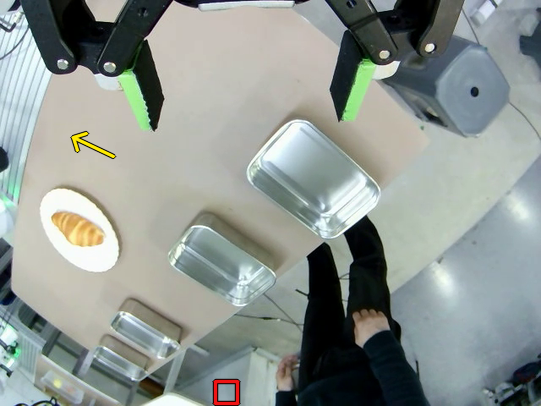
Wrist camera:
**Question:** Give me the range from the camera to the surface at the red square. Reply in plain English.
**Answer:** Looks like 199.4 cm.

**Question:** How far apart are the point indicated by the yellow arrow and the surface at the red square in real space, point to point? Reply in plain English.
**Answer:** Looks like 218.0 cm.

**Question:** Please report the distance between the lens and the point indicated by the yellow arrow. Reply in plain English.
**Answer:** Roughly 49.8 cm from the viewpoint.

